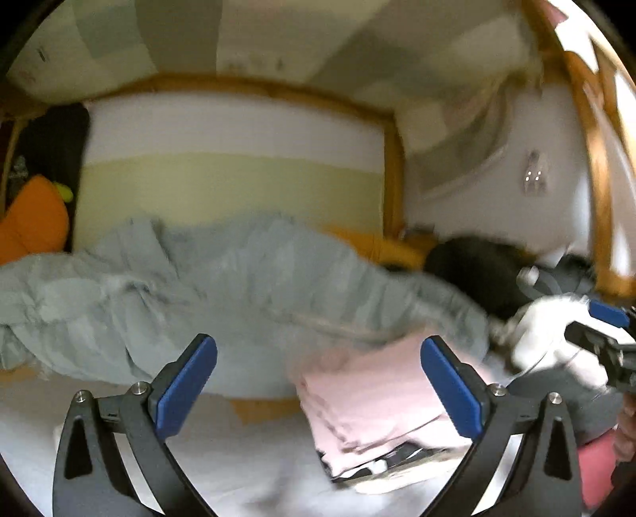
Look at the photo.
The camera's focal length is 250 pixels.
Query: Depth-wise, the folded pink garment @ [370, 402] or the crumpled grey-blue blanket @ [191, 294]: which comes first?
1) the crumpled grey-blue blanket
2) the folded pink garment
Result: 2
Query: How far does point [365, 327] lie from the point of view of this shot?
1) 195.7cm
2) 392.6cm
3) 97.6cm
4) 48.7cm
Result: 4
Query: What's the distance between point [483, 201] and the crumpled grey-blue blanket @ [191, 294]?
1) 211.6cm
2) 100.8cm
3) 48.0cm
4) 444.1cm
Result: 2
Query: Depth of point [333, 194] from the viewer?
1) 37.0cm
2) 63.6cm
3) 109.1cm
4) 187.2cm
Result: 3
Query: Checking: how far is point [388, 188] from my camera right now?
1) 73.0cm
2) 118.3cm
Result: 2
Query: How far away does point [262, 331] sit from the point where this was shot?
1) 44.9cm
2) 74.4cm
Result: 1
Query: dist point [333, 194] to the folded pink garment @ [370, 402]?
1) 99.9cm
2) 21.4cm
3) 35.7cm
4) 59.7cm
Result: 1
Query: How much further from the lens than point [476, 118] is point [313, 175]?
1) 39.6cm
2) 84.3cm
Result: 1
